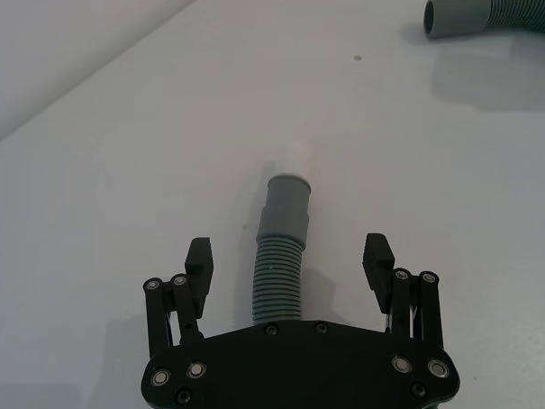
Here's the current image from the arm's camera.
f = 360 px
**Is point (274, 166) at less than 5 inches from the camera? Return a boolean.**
false

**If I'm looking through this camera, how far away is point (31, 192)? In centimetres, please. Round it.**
Roughly 24 centimetres.

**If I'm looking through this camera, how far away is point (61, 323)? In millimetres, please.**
Approximately 195 millimetres.

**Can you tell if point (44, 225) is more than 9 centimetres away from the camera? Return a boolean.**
true

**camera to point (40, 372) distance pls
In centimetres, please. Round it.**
Roughly 18 centimetres from the viewpoint.

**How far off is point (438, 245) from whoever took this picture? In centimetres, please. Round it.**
The depth is 20 centimetres.

